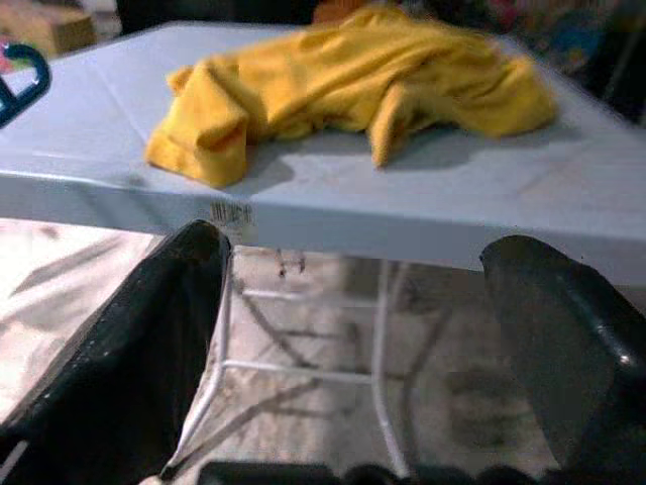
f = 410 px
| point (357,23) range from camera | 42.8 centimetres |
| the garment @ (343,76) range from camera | 33.4 centimetres |
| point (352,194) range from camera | 29.0 centimetres |
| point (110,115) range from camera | 41.1 centimetres |
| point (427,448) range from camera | 86.2 centimetres |
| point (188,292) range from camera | 7.4 centimetres |
